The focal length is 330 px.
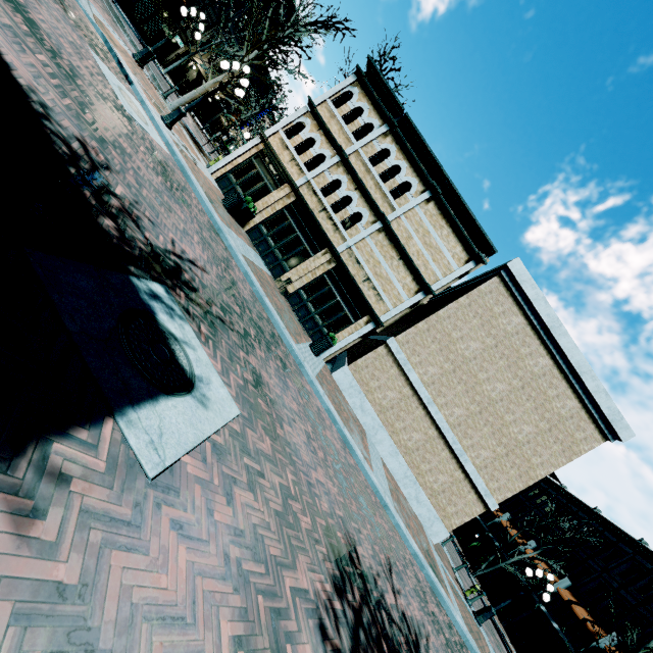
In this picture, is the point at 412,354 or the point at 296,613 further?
the point at 412,354

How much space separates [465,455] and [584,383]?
20.9 ft

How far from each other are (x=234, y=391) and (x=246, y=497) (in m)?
1.58

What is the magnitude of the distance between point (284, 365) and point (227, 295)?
236 centimetres

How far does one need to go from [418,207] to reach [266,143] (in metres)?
8.27

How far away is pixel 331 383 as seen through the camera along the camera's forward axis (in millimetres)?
14062

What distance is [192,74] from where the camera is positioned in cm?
1714

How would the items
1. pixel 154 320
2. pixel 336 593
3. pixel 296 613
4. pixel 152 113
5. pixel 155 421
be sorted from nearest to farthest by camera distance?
pixel 155 421, pixel 296 613, pixel 154 320, pixel 336 593, pixel 152 113

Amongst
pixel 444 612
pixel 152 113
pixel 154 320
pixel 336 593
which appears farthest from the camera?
pixel 152 113

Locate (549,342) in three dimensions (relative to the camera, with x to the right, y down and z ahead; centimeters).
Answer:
(1048, 74, 1535)

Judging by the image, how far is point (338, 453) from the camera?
8438mm

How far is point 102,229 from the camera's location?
12.6 feet

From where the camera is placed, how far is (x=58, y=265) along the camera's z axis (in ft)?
9.16

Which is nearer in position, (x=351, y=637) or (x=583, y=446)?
(x=351, y=637)

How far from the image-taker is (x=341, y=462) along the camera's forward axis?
817 cm

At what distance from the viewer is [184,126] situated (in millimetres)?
18531

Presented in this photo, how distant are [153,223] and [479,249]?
14.6m

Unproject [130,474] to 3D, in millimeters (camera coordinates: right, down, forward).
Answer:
(-1371, 1036, 2279)

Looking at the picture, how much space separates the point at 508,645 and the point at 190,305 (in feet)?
103

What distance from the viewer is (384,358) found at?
52.2ft

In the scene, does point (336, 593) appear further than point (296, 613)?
Yes

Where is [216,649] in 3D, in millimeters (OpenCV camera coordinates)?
(-717, 2111, 2135)

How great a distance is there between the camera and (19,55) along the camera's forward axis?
4.44 m
